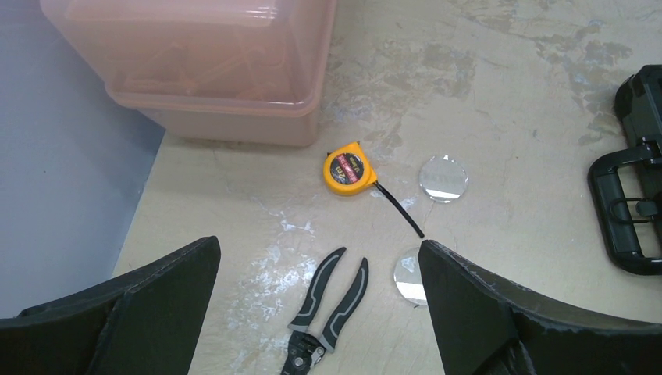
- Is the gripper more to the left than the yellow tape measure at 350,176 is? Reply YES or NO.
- YES
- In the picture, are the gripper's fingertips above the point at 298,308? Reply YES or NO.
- YES.
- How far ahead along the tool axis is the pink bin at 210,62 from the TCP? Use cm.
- Roughly 18.4 cm ahead of the tips.
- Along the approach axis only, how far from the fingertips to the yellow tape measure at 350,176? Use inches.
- Close to 7.8 in.
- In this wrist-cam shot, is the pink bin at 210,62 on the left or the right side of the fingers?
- left
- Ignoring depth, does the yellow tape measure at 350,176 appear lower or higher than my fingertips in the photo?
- The yellow tape measure at 350,176 is higher in the photo.
